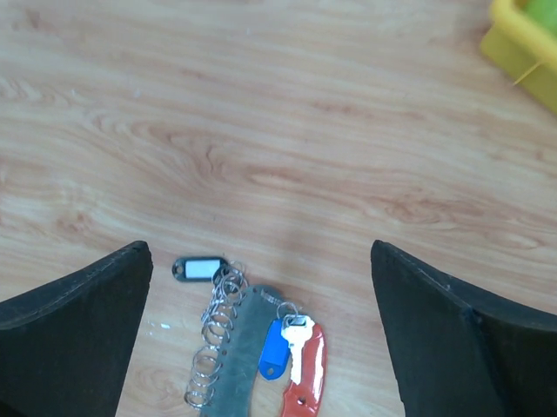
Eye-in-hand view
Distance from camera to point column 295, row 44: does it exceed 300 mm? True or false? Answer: true
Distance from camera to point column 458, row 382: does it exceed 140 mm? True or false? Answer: false
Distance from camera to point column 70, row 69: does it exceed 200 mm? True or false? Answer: true
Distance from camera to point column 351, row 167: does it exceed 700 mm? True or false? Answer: false
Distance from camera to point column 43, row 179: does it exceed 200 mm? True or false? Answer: true
